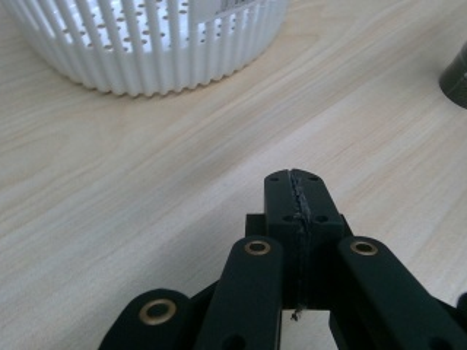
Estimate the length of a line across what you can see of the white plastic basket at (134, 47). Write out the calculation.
Actual size ≈ 11.4 cm
Edges: (34, 48), (264, 48)
Size in pixels = 264 - 34 = 230 px
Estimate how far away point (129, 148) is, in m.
0.15
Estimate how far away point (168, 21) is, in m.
0.13
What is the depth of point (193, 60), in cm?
14.9
